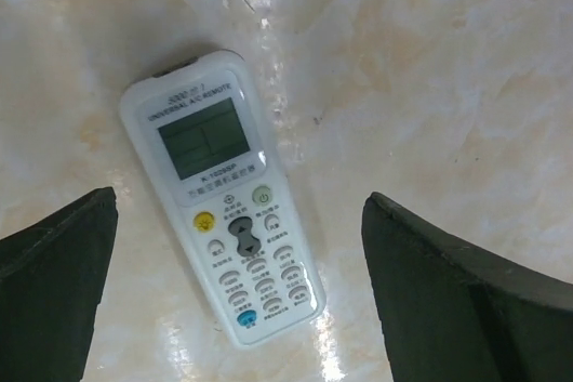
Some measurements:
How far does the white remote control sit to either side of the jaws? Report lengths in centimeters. Just about 0.5 cm to the left.
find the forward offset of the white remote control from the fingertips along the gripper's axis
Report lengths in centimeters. Approx. 2.3 cm.
